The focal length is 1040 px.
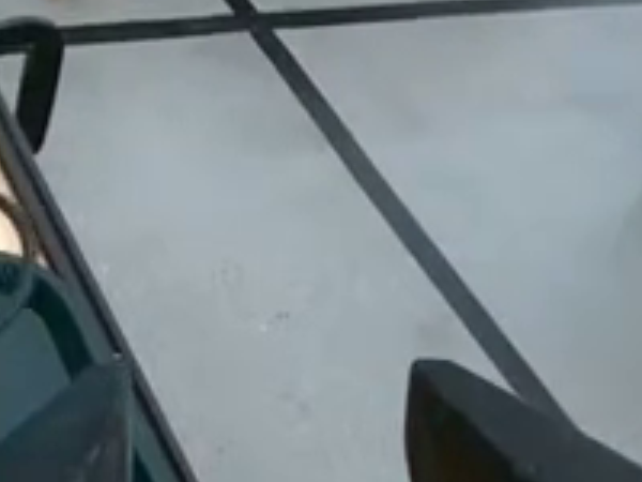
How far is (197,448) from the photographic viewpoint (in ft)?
5.672

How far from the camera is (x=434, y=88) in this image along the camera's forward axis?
2766 millimetres

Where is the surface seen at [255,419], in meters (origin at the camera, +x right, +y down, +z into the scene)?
(-0.121, 0.308, 1.809)

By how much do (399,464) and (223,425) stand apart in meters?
0.320

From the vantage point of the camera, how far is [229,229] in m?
2.126

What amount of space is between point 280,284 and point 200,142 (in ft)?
1.368

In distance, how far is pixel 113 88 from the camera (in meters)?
2.324

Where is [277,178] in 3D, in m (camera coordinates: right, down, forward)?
(-0.104, -0.137, 2.286)

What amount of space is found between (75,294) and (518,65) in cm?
246.9

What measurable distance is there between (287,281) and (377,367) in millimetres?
247

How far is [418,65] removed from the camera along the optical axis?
9.233 ft

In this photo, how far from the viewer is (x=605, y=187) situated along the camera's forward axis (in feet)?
8.851

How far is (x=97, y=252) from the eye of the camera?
1.957 meters

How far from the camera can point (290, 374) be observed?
191.5 cm

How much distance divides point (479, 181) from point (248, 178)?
23.63 inches

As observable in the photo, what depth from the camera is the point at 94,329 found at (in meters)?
0.660

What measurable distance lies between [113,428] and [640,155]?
291.1 cm

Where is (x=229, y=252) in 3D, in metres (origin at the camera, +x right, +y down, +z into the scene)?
(-0.190, 0.022, 2.081)
